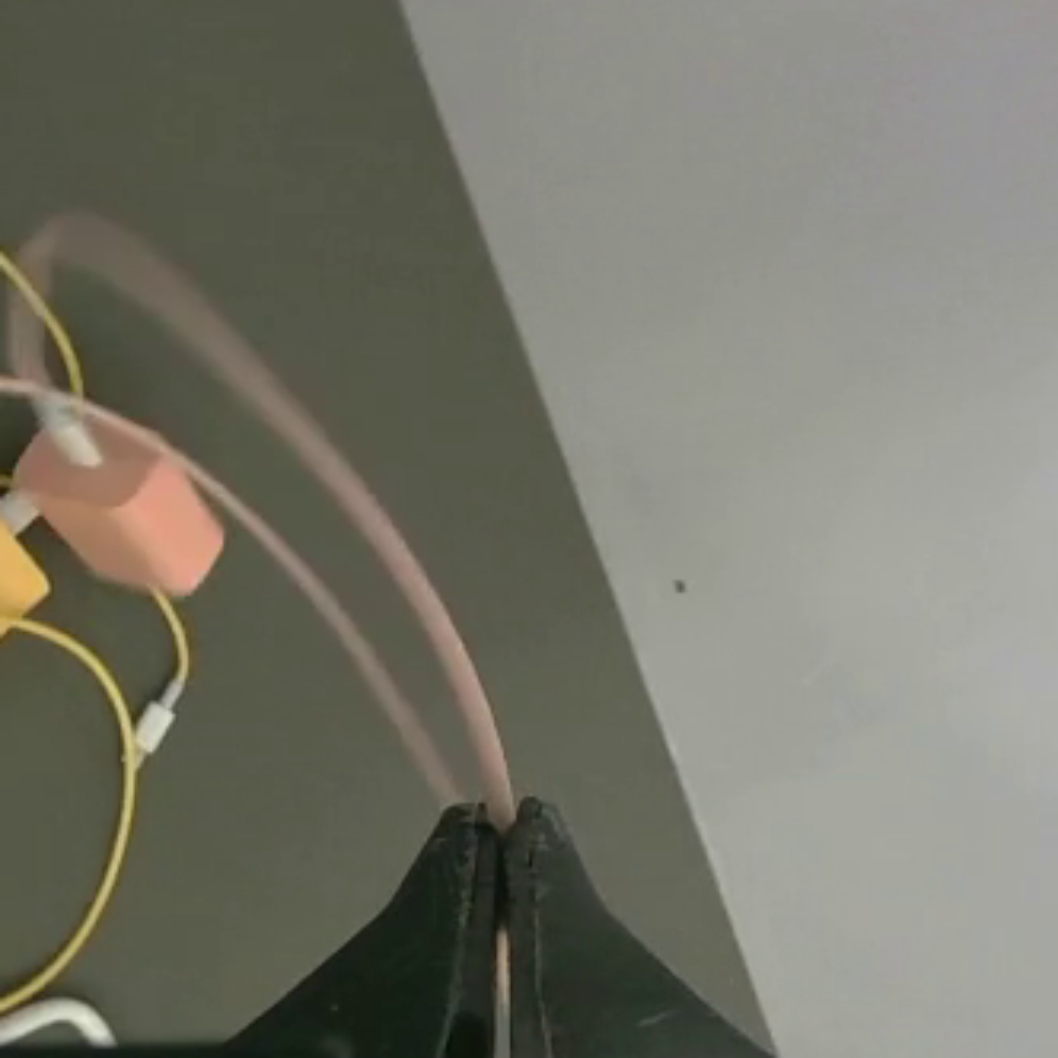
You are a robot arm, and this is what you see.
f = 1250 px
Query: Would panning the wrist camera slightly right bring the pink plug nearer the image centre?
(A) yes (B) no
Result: (B)
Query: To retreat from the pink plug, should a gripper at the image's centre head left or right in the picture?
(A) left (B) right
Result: (B)
